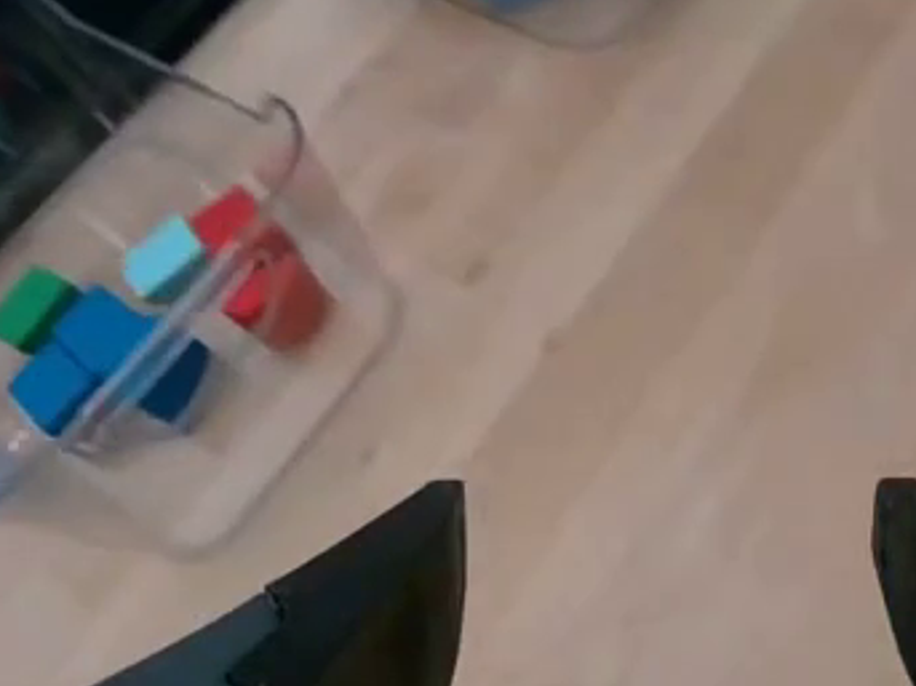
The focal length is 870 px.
Prompt: Which side of the image should the green block located at <44, 294> move toward to become horizontally centred?
Response: right

Prompt: Tell me the move, in the camera's own directions (left/right, up/down, forward/back), that brings the blue block located at <54, 383> to where the green block located at <44, 294> is. Measure in millimeters. A rough figure will do.
Response: 18 to the left; 41 up; 22 forward

